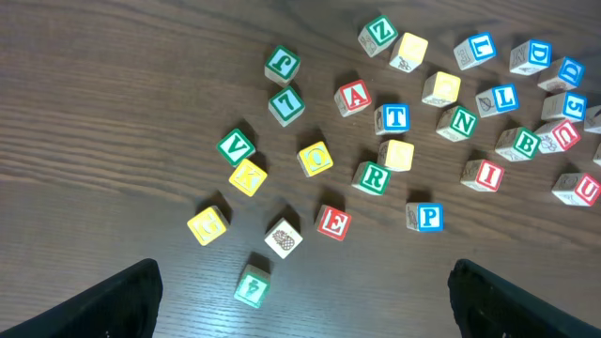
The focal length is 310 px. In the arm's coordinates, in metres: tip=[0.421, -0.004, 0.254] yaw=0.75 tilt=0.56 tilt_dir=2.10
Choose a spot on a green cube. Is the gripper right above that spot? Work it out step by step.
Green cube: at (235, 146)
Where the gripper would land: (271, 217)
Error right in the picture ≈ -0.041 m
Error up in the picture ≈ 0.076 m
Picture right, in the arm's axes = (cos(yaw), sin(yaw)) = (cos(0.75), sin(0.75)) = (0.732, 0.682)
Picture up, in the arm's axes = (-sin(yaw), cos(yaw)) = (-0.682, 0.732)
Move = error right · picture right + error up · picture up = -0.041 · (0.732, 0.682) + 0.076 · (-0.682, 0.732) = (-0.082, 0.028) m
New position = tip + move = (0.421, -0.004) + (-0.082, 0.028) = (0.339, 0.024) m
Length of the move = √((-0.082)² + 0.028²) = 0.087 m
Lined up (within 0.02 m)? 0.087 ≥ 0.02, so no
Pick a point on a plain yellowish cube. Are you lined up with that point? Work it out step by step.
Plain yellowish cube: at (208, 225)
Where the gripper would land: (271, 217)
Error right in the picture ≈ -0.066 m
Error up in the picture ≈ -0.006 m
Picture right, in the arm's axes = (cos(yaw), sin(yaw)) = (cos(0.75), sin(0.75)) = (0.732, 0.682)
Picture up, in the arm's axes = (-sin(yaw), cos(yaw)) = (-0.682, 0.732)
Move = error right · picture right + error up · picture up = -0.066 · (0.732, 0.682) + (-0.006) · (-0.682, 0.732) = (-0.044, -0.049) m
New position = tip + move = (0.421, -0.004) + (-0.044, -0.049) = (0.377, -0.053) m
Length of the move = √((-0.044)² + (-0.049)²) = 0.066 m
Lined up (within 0.02 m)? 0.066 ≥ 0.02, so no
